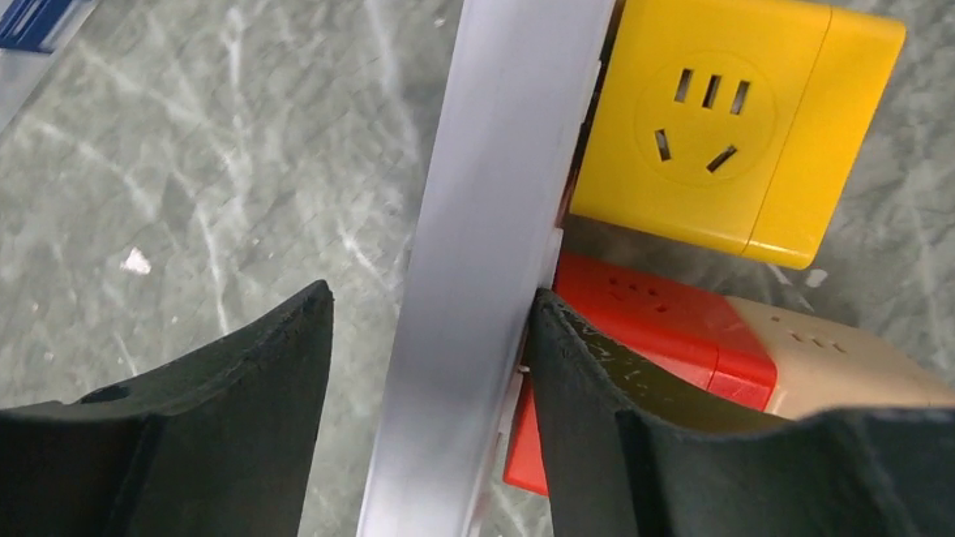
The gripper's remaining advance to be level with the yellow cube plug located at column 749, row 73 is 0.03m.
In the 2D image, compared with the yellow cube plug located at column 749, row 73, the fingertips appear lower.
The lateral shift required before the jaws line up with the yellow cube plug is 0.07m to the right.
